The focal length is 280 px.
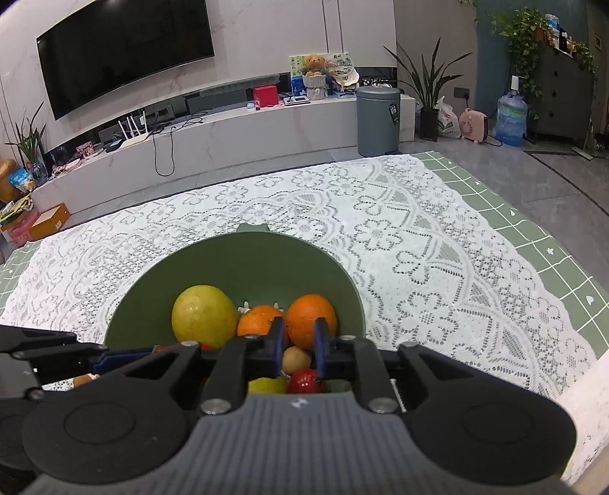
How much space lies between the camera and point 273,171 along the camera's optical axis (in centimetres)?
151.6

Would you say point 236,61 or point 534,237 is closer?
point 534,237

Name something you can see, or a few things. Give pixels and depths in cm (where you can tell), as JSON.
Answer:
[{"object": "white lace tablecloth", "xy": [437, 267]}, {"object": "small tan fruit", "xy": [295, 360], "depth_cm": 20.7}, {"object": "green bowl", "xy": [243, 263], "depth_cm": 26.1}, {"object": "green grid mat", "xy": [551, 244]}, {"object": "low TV bench", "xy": [228, 133], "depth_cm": 149.2}]

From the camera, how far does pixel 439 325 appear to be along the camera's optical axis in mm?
247

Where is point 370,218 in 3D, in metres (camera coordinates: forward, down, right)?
(0.390, -0.053, 0.098)

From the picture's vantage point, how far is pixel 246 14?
1224 millimetres

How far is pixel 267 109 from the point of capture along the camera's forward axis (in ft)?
4.84

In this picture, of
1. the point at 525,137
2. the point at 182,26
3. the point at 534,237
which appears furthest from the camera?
the point at 525,137

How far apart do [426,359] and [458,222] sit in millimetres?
348

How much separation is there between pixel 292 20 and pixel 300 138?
79.8 centimetres

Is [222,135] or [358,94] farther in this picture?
[222,135]

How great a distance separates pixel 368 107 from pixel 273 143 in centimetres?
58.5

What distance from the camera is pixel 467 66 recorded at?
1551mm

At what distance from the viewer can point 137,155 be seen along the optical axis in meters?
1.44

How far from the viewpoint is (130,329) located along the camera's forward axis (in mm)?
203

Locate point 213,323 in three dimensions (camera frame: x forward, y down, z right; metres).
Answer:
(0.220, 0.054, -0.071)

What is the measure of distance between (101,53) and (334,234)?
190.1 cm

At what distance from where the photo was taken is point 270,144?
5.181 ft
